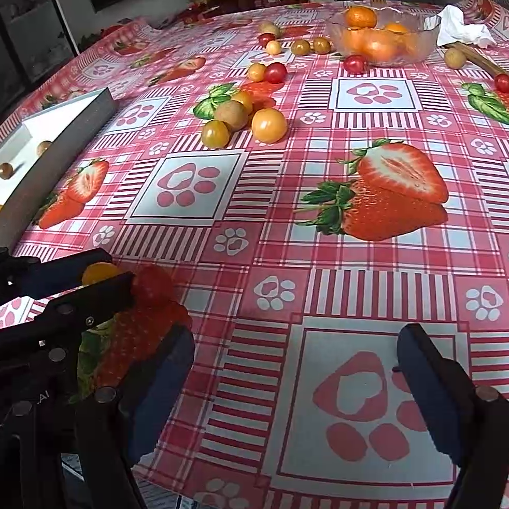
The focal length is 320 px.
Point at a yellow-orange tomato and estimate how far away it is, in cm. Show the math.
Pixel: (269, 125)
Endpoints: (251, 131), (285, 120)
Apparent span = sqrt((285 - 251)^2 + (131 - 120)^2) = 36 px
Physical span: about 2.4 cm
Distance = focal length * physical span / apparent span = 320 * 2.4 / 36 = 21.3 cm
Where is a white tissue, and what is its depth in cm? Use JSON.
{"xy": [453, 31], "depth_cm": 31.0}
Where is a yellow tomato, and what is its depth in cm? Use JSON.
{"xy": [96, 272], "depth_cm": 14.2}
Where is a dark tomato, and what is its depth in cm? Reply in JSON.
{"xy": [502, 80], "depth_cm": 22.8}
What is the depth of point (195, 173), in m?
0.21
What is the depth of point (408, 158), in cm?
18.7
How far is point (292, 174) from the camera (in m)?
0.19
